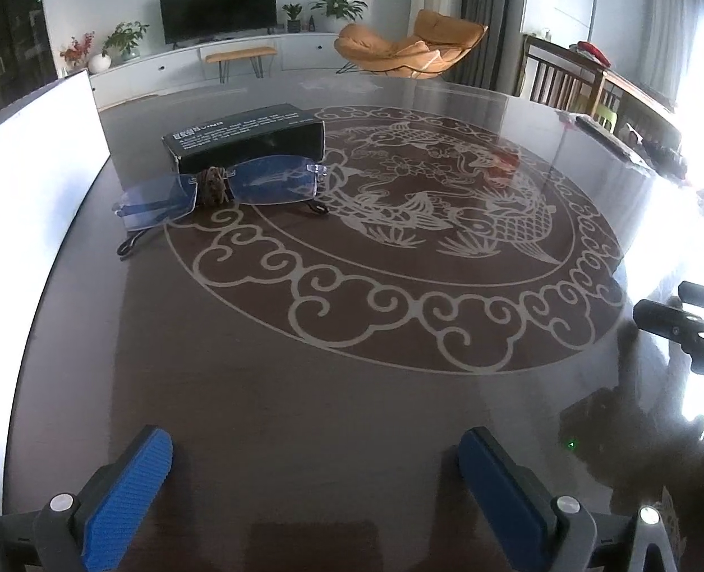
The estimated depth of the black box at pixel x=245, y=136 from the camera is 19.3cm.
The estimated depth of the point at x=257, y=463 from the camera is 9.8cm.
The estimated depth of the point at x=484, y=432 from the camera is 9.8cm.
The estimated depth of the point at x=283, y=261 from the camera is 16.4cm.
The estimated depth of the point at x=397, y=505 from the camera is 9.3cm.
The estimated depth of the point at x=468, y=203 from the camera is 22.1cm.
